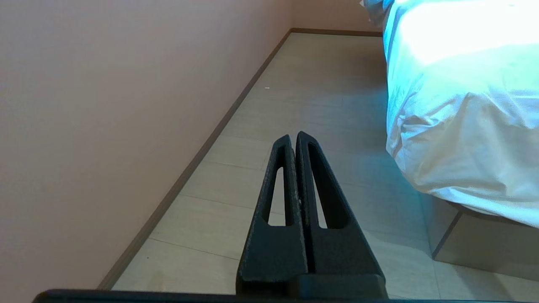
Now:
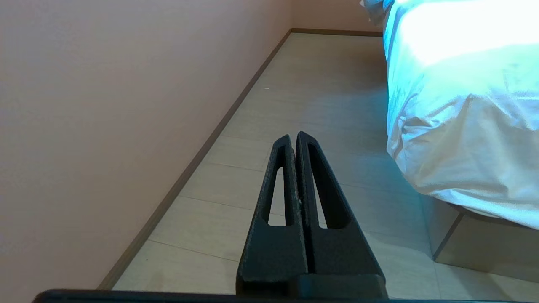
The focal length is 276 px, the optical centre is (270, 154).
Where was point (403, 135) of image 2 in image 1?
[402, 134]
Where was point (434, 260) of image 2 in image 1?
[433, 258]
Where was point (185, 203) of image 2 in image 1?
[186, 202]
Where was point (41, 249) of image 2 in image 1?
[44, 246]
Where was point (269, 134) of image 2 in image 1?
[269, 133]
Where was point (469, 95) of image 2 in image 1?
[467, 94]
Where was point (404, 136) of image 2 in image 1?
[403, 134]
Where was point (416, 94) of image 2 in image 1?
[415, 93]
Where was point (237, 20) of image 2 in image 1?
[237, 20]
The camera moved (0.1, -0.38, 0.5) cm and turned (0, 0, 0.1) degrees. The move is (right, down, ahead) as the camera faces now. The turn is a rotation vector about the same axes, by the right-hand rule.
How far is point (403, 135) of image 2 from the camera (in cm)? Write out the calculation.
Match in image 1: (402, 134)
Lens distortion: small
Corrected for the turn = (402, 134) rotated by (0, 0, -0.1) degrees = (402, 134)
Disparity in x = 402 - 403 = -1 px, too small to triangulate
Depth by eye: about 59.7 cm
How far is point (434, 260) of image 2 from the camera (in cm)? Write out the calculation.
Match in image 1: (433, 258)
Lens distortion: small
Corrected for the turn = (433, 258) rotated by (0, 0, -0.1) degrees = (433, 258)
Disparity in y = 258 - 260 = -2 px, too small to triangulate
Depth by eye: about 79.6 cm
